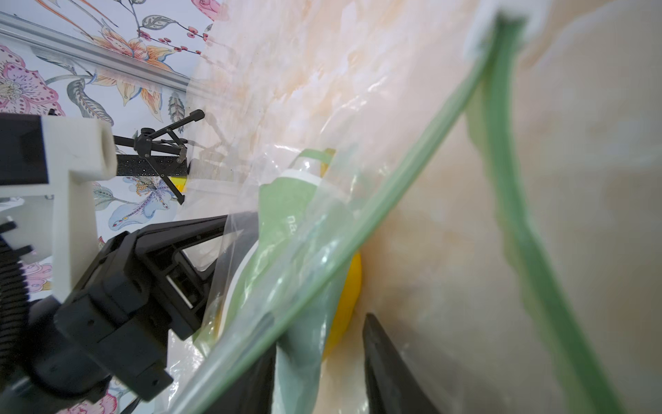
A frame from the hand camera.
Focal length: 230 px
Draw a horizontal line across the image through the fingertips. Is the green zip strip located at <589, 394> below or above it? Below
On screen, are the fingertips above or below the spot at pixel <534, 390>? Above
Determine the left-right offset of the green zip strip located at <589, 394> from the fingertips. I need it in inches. Right 2.4 in
